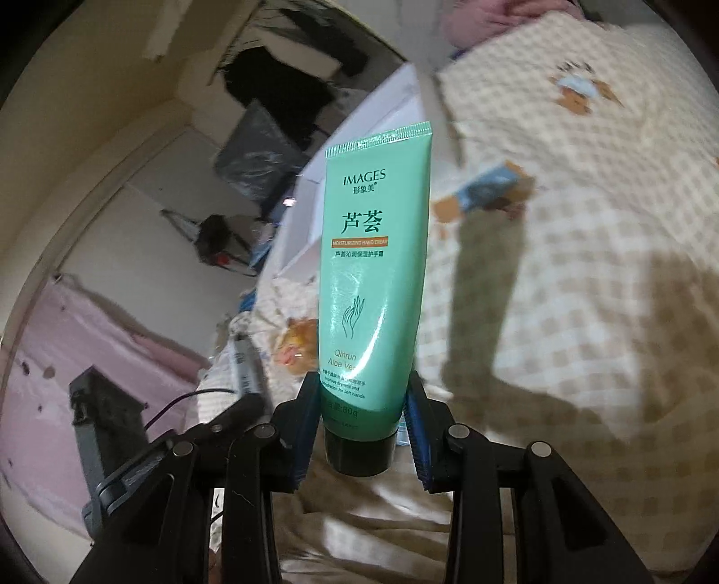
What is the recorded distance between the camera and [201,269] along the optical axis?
62.48 inches

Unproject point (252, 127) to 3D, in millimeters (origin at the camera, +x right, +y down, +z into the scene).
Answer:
(-527, -865, 1052)

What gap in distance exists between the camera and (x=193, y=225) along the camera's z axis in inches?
62.16

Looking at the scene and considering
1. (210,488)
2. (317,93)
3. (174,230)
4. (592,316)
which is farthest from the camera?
(174,230)

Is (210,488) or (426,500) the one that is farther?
(426,500)

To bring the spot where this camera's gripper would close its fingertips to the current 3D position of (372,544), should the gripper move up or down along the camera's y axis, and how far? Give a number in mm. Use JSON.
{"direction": "down", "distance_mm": 108}

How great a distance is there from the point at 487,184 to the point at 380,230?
13.4 cm

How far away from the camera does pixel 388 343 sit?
9.5 cm

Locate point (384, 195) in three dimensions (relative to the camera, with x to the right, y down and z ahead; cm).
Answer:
(0.8, -3.9, 9.1)

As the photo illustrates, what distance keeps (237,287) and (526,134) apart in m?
1.847

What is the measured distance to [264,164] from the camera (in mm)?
1183

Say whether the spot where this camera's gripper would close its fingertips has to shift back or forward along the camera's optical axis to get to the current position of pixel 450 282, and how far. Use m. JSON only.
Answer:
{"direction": "forward", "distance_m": 0.023}

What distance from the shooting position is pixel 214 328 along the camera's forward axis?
1.575 meters

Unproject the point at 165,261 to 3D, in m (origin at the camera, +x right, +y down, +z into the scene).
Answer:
(-1.254, -0.293, 1.422)

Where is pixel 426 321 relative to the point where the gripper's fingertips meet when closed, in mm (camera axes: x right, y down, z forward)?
(37, -28, 34)

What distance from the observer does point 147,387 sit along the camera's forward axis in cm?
113.7

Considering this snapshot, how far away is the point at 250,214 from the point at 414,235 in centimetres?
213.2

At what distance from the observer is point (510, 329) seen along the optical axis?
122 millimetres

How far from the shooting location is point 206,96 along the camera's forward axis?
1425 millimetres

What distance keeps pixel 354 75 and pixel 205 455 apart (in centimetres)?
183.6

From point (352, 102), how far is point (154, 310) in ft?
5.974

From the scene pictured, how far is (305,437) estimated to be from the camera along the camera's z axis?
0.080 meters

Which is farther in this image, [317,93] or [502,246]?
[317,93]

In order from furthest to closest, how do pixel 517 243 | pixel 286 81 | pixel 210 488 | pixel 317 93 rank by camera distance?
pixel 317 93, pixel 286 81, pixel 517 243, pixel 210 488

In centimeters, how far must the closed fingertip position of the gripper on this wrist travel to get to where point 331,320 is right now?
4.4

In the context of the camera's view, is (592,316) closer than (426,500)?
Yes

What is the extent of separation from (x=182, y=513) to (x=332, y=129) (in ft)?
6.806
